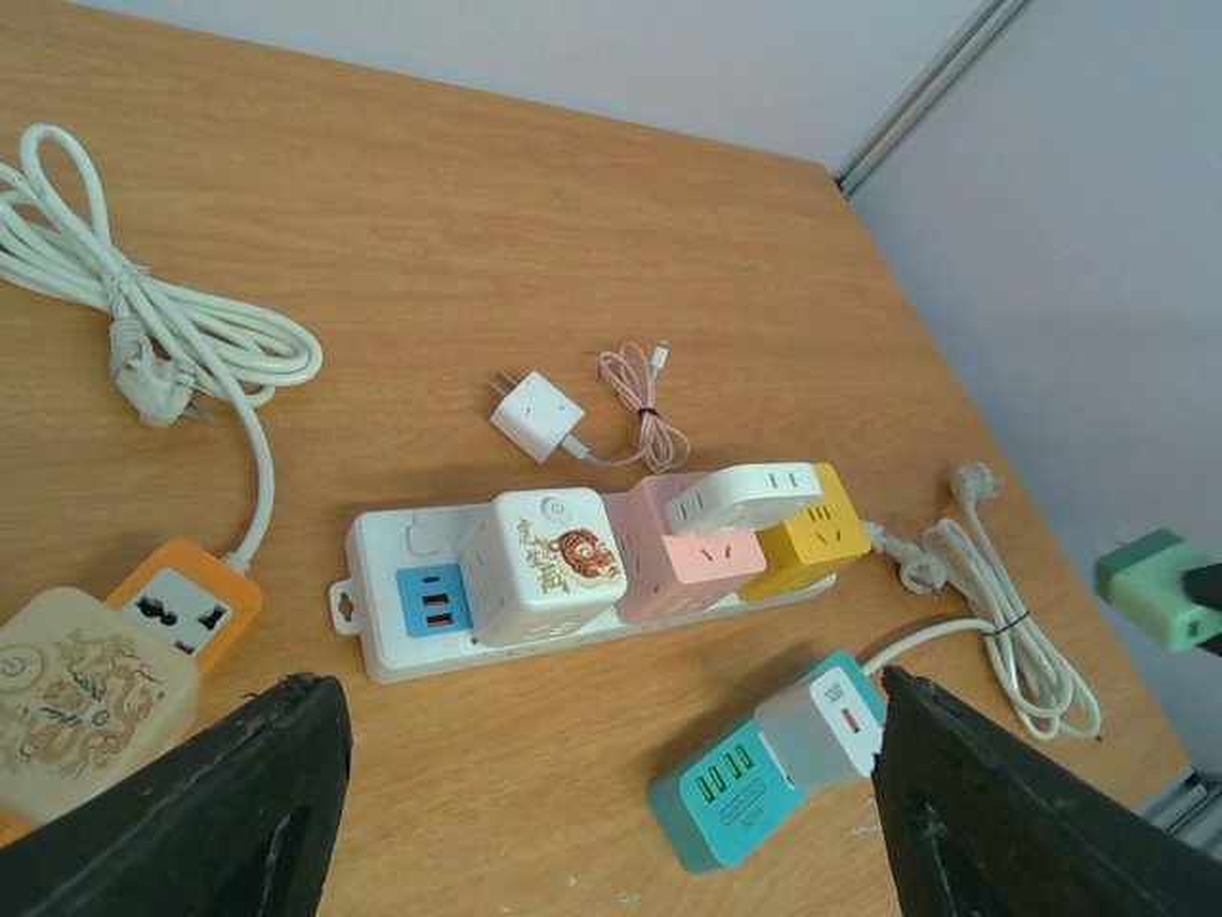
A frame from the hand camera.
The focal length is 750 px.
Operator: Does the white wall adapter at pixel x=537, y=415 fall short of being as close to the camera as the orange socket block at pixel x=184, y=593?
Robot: yes
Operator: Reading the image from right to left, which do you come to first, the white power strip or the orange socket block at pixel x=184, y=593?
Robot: the white power strip
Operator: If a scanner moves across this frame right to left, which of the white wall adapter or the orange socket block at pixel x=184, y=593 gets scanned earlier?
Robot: the white wall adapter
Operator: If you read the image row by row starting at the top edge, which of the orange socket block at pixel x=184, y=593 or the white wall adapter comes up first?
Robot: the white wall adapter
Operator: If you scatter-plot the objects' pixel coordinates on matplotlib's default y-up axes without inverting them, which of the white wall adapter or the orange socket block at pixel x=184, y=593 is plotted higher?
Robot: the orange socket block
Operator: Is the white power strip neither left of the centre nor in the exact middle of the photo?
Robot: no
